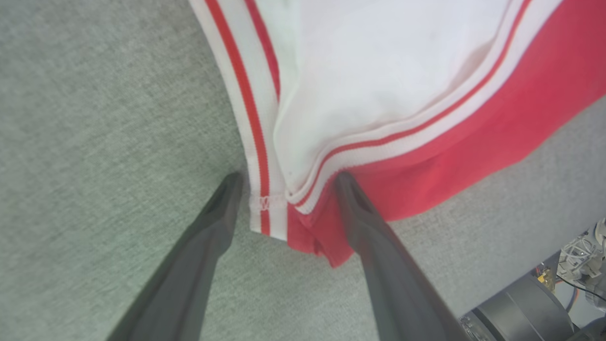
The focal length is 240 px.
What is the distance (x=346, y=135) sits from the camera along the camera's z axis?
9.3 centimetres

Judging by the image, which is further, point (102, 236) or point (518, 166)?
point (518, 166)

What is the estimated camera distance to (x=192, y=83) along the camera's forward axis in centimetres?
7.8

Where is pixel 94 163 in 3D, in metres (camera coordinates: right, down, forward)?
(-0.074, -0.002, 0.082)

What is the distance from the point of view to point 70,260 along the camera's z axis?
93mm

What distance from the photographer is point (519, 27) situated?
0.089 metres

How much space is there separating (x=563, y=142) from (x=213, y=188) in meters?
0.173

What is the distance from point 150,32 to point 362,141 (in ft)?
0.269

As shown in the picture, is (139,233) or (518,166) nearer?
(139,233)

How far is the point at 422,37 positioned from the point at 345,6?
1.20 inches

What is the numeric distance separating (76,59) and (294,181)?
83 millimetres

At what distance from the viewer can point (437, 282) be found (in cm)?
14.5

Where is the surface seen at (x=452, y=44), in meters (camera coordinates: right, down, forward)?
(0.056, -0.047, 0.087)

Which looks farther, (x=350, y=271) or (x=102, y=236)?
(x=350, y=271)

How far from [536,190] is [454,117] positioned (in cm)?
8.2

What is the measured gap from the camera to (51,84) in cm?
7.2

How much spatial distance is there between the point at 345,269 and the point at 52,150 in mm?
130

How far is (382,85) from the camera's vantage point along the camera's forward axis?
8.7 cm

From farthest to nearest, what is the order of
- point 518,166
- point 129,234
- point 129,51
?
point 518,166 → point 129,234 → point 129,51

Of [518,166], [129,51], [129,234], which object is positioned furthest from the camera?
[518,166]

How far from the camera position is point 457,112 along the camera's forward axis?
9.8 cm

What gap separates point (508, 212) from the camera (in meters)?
0.133

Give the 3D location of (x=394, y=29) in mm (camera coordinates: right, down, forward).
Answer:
(32, -49, 81)
